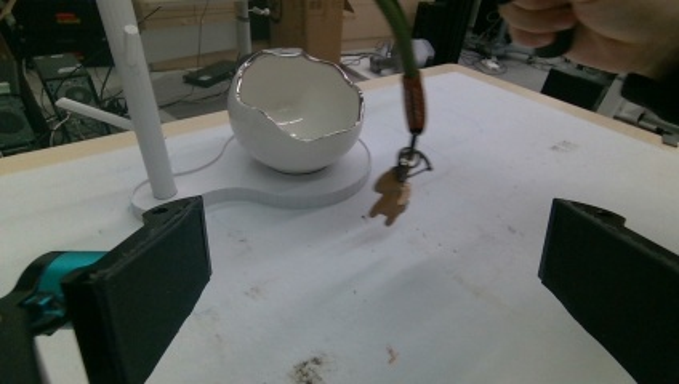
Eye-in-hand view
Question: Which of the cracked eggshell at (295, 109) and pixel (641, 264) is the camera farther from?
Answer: cracked eggshell at (295, 109)

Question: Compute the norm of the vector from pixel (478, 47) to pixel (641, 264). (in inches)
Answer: 155.1

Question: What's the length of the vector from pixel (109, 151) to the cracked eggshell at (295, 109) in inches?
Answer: 8.6

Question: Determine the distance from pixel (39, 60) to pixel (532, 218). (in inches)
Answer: 74.8

